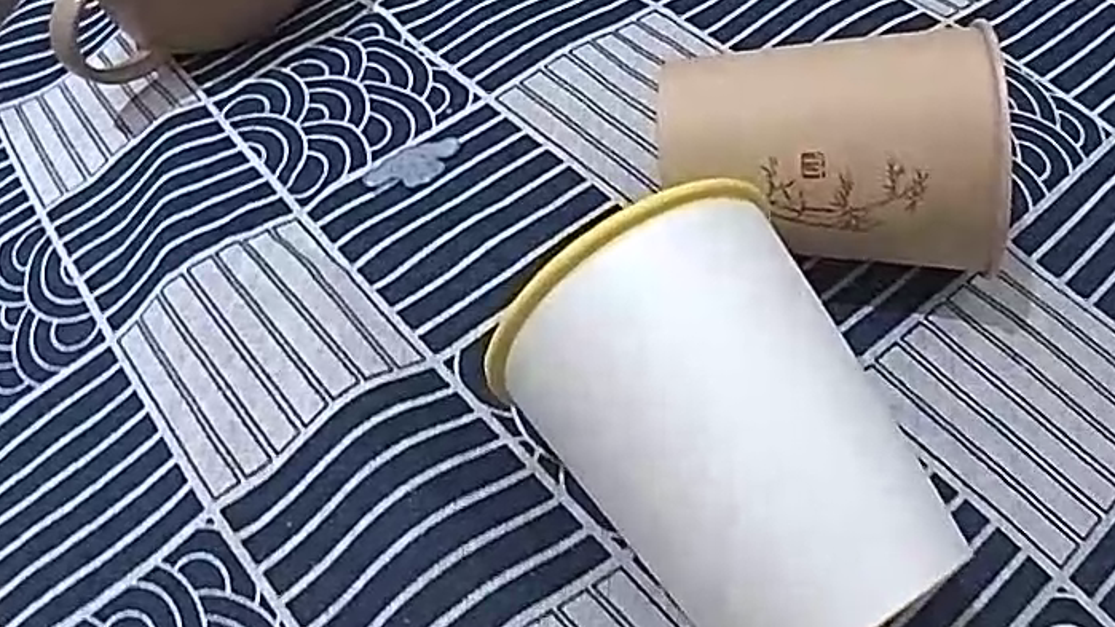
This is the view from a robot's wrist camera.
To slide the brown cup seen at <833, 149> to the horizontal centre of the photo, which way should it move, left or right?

left

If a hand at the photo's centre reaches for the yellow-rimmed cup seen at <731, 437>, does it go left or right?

right

